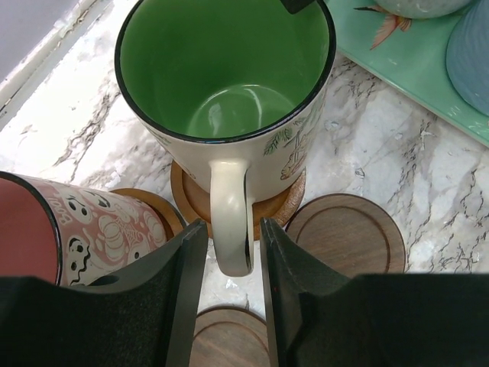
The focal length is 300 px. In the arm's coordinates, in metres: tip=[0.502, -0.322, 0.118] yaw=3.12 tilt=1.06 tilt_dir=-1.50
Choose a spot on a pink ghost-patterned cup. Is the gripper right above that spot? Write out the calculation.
Pink ghost-patterned cup: at (66, 235)
Going straight down, the gripper lands at: (232, 224)
Error right in the picture ≈ -0.070 m
Error up in the picture ≈ -0.006 m
Picture right, in the arm's axes = (cos(yaw), sin(yaw)) = (cos(3.12), sin(3.12)) = (-1.000, 0.022)
Picture up, in the arm's axes = (-sin(yaw), cos(yaw)) = (-0.022, -1.000)
Move = error right × picture right + error up × picture up = -0.070 × (-1.000, 0.022) + (-0.006) × (-0.022, -1.000) = (0.070, 0.004) m
Goal = tip + move = (0.502, -0.322) + (0.070, 0.004) = (0.572, -0.318) m
Length of the move = √(0.070² + 0.004²) = 0.070 m
Lined up (within 0.02 m)? 0.070 ≥ 0.02, so no
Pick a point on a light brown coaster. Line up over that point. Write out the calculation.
Light brown coaster: at (230, 336)
Going straight down, the gripper lands at: (232, 224)
Error right in the picture ≈ -0.020 m
Error up in the picture ≈ -0.079 m
Picture right, in the arm's axes = (cos(yaw), sin(yaw)) = (cos(3.12), sin(3.12)) = (-1.000, 0.022)
Picture up, in the arm's axes = (-sin(yaw), cos(yaw)) = (-0.022, -1.000)
Move = error right × picture right + error up × picture up = -0.020 × (-1.000, 0.022) + (-0.079) × (-0.022, -1.000) = (0.022, 0.079) m
Goal = tip + move = (0.502, -0.322) + (0.022, 0.079) = (0.524, -0.243) m
Length of the move = √(0.022² + 0.079²) = 0.082 m
Lined up to begin with (within 0.02 m)? 0.082 ≥ 0.02, so no
